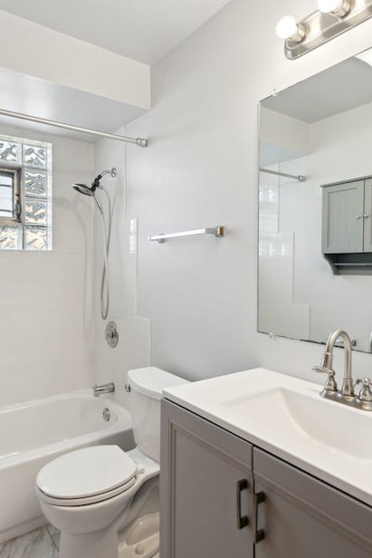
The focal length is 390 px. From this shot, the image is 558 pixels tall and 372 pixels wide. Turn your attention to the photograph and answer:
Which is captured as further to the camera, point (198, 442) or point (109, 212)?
point (109, 212)

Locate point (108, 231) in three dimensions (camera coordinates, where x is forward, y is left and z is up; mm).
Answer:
(2644, 534, 311)

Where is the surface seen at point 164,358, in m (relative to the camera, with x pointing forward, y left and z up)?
(2.11, 0.12, -0.44)

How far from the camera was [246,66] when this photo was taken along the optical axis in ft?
5.58

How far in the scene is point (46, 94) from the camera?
81.0 inches

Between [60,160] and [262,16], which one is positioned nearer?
[262,16]

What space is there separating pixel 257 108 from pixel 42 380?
215cm

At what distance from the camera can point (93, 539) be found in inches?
59.9

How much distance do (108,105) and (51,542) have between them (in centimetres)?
230

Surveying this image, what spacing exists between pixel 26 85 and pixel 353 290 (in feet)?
5.81

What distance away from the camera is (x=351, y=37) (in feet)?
4.42

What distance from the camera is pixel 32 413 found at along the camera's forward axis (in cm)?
248

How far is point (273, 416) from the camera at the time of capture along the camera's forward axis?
1.24 metres

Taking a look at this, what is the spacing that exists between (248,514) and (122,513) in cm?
101

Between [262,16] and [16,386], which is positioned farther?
[16,386]

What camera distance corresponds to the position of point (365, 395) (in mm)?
1134

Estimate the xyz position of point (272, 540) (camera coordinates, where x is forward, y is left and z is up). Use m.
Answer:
(0.84, -0.19, -0.59)

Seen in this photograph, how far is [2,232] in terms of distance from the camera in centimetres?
252

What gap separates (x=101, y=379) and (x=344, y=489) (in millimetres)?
2269

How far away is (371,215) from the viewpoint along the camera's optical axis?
50.1 inches

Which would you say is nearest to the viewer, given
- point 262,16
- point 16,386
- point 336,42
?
point 336,42

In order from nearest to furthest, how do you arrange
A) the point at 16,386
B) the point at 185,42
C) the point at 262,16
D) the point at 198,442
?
the point at 198,442 < the point at 262,16 < the point at 185,42 < the point at 16,386

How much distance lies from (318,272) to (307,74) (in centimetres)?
69
